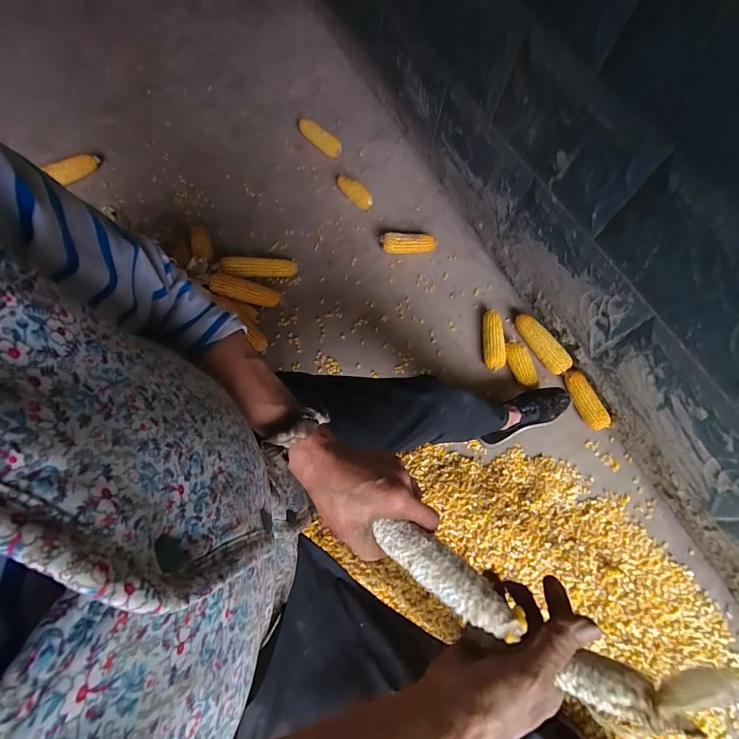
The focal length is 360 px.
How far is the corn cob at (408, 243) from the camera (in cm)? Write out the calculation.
Opposite edges: (379, 241), (436, 244)
Physical size ≈ 17.2 cm
Size in pixels = sqrt((436 - 379)^2 + (244 - 241)^2) = 57 px
Depth = focal length * physical size / size in pixels = 360 * 17.2 / 57 = 108.6 cm
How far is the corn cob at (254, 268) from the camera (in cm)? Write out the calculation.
Opposite edges: (219, 266), (297, 267)
Physical size ≈ 21.1 cm
Size in pixels = sqrt((297 - 219)^2 + (267 - 266)^2) = 78 px
Depth = focal length * physical size / size in pixels = 360 * 21.1 / 78 = 97.4 cm
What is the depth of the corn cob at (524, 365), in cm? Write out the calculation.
Opposite edges: (511, 341), (531, 388)
Physical size ≈ 13.4 cm
Size in pixels = sqrt((531 - 511)^2 + (388 - 341)^2) = 51 px
Depth = focal length * physical size / size in pixels = 360 * 13.4 / 51 = 94.6 cm
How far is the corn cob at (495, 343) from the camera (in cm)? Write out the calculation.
Opposite edges: (491, 308), (495, 370)
Physical size ≈ 16.7 cm
Size in pixels = sqrt((495 - 491)^2 + (370 - 308)^2) = 62 px
Depth = focal length * physical size / size in pixels = 360 * 16.7 / 62 = 97.0 cm
